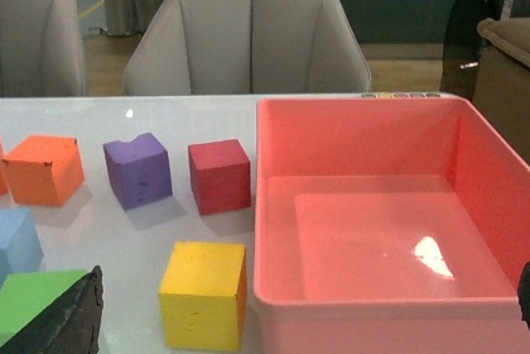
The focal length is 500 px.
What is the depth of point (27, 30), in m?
1.028
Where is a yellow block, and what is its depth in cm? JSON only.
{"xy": [202, 292], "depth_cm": 37.3}
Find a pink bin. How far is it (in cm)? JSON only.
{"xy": [404, 218], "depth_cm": 55.3}
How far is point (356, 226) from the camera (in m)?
0.542
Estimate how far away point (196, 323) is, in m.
0.390
